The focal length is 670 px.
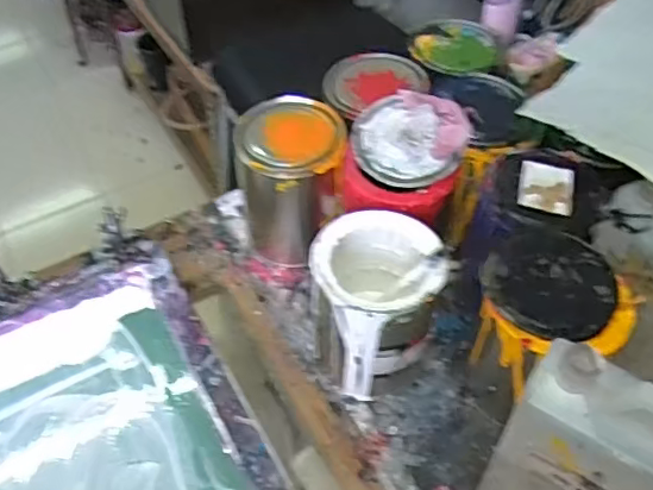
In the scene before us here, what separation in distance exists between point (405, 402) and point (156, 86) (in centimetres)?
145.3

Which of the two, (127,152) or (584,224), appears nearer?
(584,224)

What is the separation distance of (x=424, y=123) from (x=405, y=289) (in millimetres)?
161

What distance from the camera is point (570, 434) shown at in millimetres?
429

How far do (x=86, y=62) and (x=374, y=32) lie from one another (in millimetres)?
1319

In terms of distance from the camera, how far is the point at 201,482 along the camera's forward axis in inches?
21.99

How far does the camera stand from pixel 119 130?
77.82 inches

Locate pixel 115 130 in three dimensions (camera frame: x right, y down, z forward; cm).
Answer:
(-63.0, -34.4, 197.7)

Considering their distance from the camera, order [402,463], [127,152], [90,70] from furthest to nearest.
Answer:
[90,70] > [127,152] > [402,463]

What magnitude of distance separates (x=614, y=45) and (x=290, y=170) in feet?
1.113

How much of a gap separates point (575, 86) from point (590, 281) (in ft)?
0.631

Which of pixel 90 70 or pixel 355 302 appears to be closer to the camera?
pixel 355 302

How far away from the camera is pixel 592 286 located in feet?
1.767

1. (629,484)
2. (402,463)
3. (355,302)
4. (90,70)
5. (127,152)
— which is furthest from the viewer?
(90,70)

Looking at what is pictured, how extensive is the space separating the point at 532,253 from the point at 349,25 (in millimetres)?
783

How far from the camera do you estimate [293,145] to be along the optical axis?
642mm

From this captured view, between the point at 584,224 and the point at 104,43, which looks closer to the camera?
the point at 584,224

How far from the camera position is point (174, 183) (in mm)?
1840

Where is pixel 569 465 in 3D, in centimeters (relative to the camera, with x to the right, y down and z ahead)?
(16.1, 14.7, 45.3)

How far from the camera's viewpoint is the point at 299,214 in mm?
697

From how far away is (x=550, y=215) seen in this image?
0.585 metres

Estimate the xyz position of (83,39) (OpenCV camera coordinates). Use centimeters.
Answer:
(-80.9, -68.4, 219.8)

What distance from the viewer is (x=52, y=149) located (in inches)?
76.95
